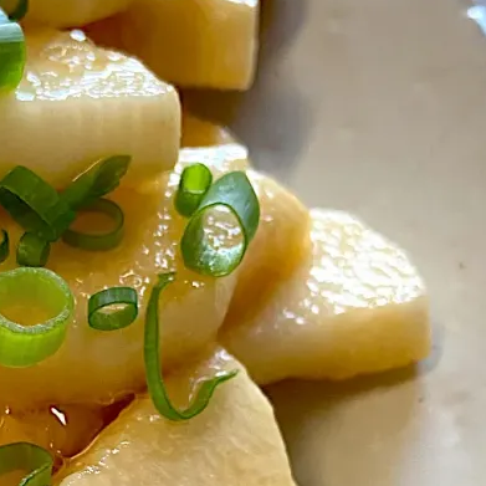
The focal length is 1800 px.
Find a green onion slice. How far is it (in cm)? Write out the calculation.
Pixel: (157, 364)
Endpoints: (151, 292), (189, 419)
Apparent size = sqrt((189 - 151)^2 + (419 - 292)^2) = 133 px
Real size: about 1.1 cm
Depth = focal length * real size / apparent size = 1800 * 1.1 / 133 = 14.9 cm
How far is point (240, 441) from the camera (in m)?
0.160
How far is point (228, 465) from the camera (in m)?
0.159
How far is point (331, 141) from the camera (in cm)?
20.2
